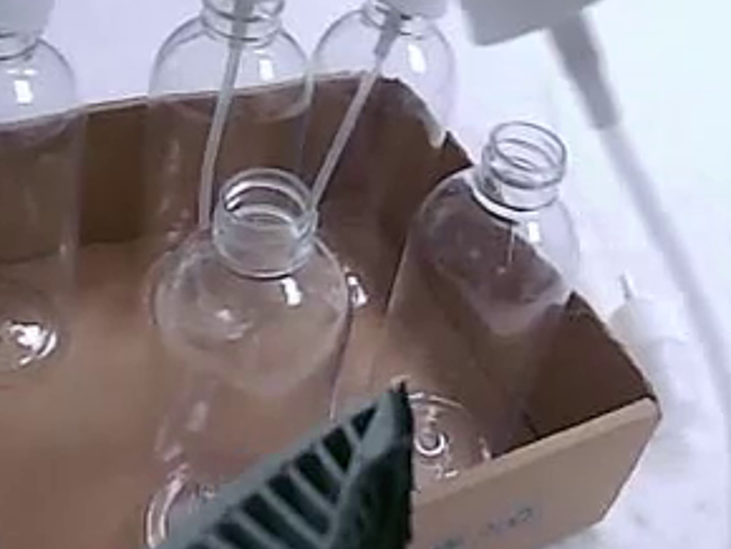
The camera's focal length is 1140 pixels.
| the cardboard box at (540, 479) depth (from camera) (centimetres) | 28.5 |
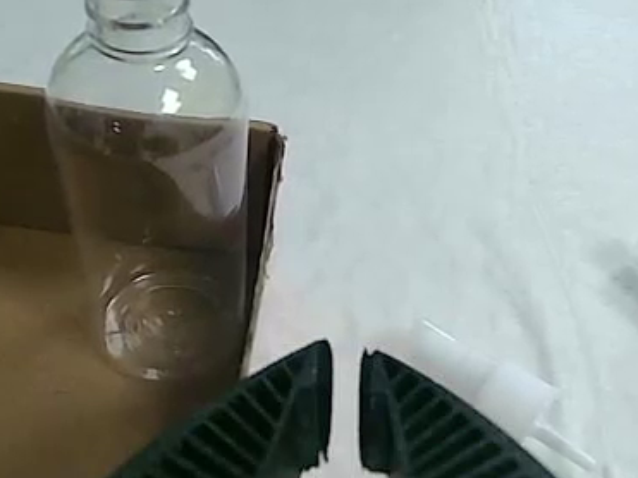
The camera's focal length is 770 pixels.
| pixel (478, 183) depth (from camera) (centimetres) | 28.2 |
